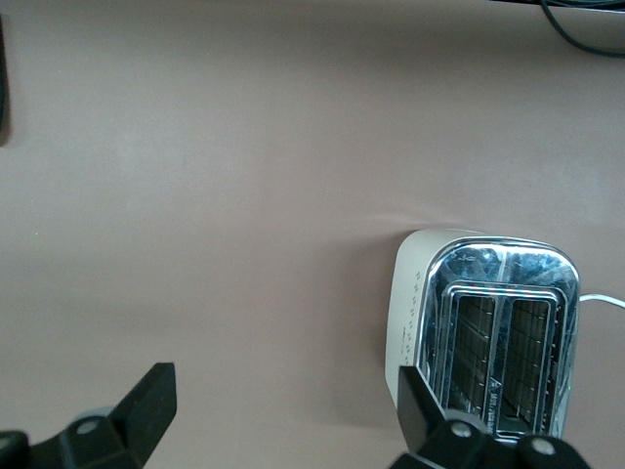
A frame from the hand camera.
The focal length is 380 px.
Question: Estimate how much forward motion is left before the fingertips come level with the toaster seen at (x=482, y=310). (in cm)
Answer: 20cm.

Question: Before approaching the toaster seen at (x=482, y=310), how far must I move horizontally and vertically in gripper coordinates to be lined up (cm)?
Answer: 18cm right, 4cm down.

